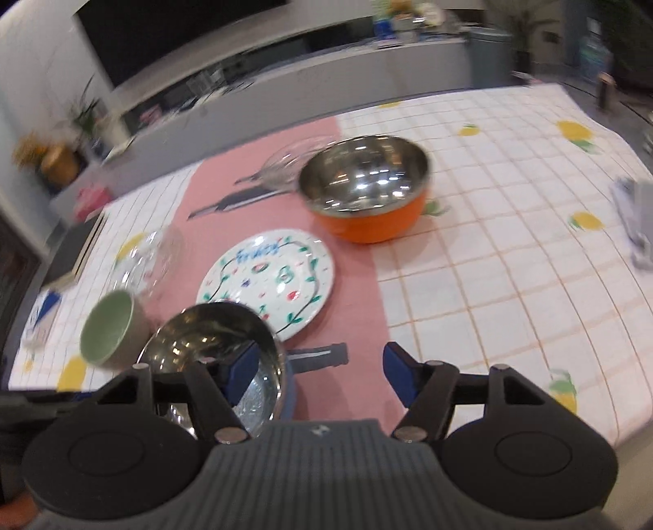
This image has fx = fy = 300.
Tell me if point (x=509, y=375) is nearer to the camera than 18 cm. yes
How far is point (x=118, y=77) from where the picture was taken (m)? 1.26 m from the camera.
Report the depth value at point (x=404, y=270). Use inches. Roughly 11 in.
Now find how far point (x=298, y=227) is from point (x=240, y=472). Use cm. It comes to 31 cm.
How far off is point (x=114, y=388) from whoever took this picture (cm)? Its depth is about 7 cm.
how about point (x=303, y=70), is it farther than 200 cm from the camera no
